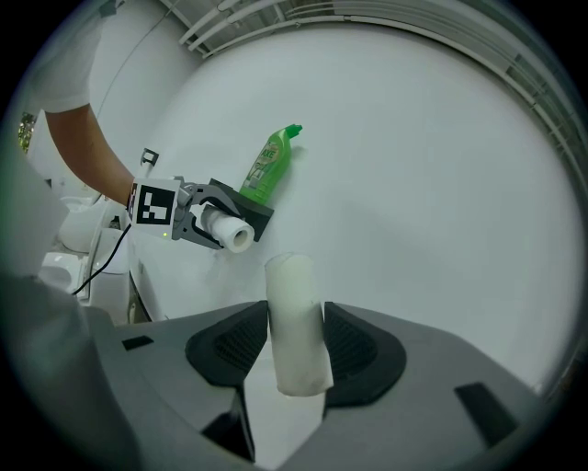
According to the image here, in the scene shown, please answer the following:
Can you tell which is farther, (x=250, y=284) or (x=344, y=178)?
(x=250, y=284)

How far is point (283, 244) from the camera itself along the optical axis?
1.118 ft

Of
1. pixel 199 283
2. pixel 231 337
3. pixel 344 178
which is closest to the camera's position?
pixel 231 337

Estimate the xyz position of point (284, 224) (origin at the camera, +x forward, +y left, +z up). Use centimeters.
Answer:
(34.4, 2.7, 2.0)

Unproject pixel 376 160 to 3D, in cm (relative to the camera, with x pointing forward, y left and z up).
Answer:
(28.4, -19.6, 17.5)

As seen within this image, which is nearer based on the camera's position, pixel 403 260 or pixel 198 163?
pixel 403 260

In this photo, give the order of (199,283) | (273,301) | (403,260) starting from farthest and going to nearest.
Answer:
(199,283), (403,260), (273,301)

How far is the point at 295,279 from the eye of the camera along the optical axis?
0.347ft

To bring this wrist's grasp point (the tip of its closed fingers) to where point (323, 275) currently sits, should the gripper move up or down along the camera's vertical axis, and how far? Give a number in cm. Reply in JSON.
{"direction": "down", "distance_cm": 4.4}

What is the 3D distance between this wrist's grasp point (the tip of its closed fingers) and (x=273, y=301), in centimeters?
1.1

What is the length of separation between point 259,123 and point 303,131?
0.177 meters

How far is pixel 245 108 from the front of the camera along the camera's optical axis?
433 mm

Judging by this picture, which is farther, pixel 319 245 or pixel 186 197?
pixel 319 245

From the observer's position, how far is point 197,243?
0.236 m

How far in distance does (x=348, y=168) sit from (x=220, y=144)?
0.484 metres

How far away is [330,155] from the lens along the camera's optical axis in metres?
0.319

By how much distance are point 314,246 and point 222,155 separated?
0.455 meters

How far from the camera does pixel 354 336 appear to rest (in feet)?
0.209

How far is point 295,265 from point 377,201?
26.9 centimetres

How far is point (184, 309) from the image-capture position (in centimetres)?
45.5

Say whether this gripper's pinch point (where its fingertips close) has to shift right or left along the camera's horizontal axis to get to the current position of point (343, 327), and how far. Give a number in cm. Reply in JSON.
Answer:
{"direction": "right", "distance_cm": 3.7}

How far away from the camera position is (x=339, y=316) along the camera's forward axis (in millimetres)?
81

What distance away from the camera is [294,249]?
332 millimetres

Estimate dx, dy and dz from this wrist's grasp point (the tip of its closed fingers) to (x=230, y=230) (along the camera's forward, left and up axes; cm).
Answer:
(14.8, 11.9, 5.8)

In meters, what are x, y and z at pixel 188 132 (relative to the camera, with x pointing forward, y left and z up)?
(0.566, 0.603, 0.573)

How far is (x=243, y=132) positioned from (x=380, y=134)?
44.3cm

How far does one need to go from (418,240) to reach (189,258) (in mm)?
710
